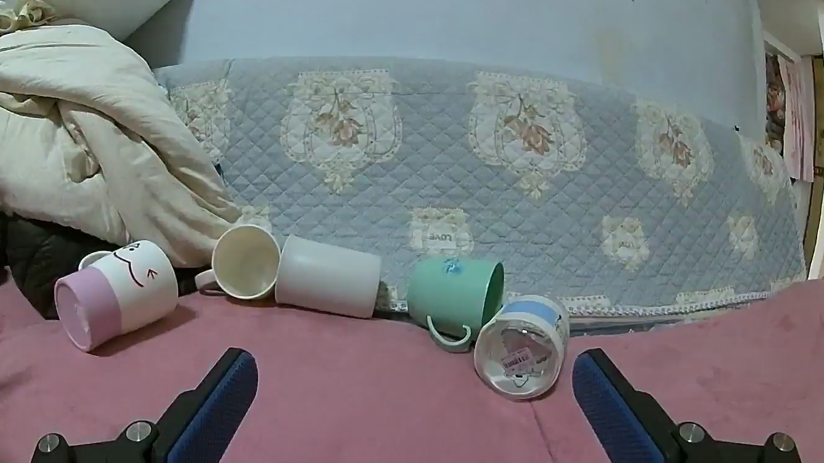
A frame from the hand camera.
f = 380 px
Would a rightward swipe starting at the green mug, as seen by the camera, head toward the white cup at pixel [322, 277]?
No

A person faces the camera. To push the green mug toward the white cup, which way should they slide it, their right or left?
Right

